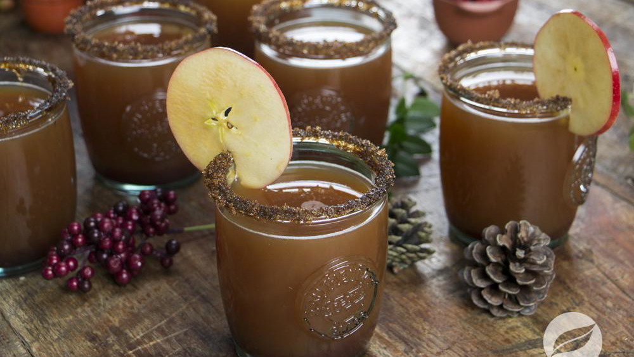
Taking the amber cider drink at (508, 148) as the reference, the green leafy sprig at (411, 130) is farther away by 11.9 centimeters.
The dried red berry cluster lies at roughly 66.5 centimeters from the camera.
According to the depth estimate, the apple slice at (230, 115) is 58.8 centimeters from the camera.
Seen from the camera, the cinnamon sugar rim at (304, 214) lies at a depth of 56.2 centimeters.
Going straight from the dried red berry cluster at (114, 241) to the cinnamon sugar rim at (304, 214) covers 14.3 centimeters.
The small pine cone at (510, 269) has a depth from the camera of 64.7 centimeters.
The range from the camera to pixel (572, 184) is 67.8 centimeters.
